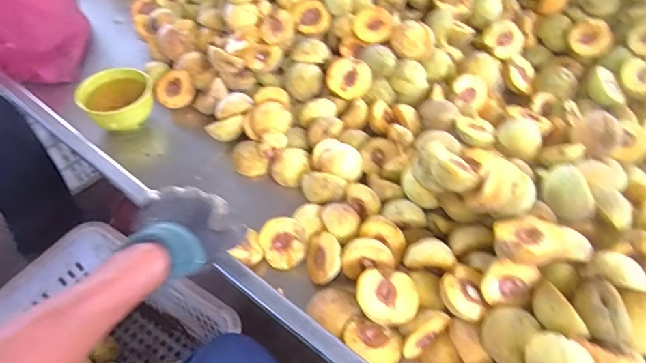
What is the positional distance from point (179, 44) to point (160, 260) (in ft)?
1.662

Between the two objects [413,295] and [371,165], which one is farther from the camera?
[371,165]

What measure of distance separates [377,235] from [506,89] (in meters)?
0.403

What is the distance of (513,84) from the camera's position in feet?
2.547

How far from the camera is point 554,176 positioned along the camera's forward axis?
1.864 feet

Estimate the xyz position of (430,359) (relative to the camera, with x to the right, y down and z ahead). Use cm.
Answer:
(11.4, 18.9, 51.0)

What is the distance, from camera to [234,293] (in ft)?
3.376

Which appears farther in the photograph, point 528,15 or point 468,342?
point 528,15

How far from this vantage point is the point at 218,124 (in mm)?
722

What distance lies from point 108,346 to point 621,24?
108.0cm

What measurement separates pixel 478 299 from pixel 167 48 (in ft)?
2.107

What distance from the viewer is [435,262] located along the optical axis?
21.16 inches

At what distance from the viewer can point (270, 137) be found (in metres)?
0.701

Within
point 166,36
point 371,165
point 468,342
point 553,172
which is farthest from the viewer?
point 166,36

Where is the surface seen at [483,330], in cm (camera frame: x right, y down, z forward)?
(16.6, 15.4, 49.3)

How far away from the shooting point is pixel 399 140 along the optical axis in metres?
0.677

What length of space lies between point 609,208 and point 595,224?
0.91 inches

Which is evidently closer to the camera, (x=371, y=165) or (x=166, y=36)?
(x=371, y=165)

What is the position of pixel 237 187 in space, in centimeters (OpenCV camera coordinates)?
(-12.5, 1.0, 70.5)

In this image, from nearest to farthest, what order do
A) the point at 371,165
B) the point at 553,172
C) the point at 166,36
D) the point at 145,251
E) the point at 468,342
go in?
the point at 145,251 < the point at 468,342 < the point at 553,172 < the point at 371,165 < the point at 166,36

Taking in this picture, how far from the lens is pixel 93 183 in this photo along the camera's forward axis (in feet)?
3.868

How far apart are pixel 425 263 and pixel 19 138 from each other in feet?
2.334

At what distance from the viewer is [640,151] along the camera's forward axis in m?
0.679
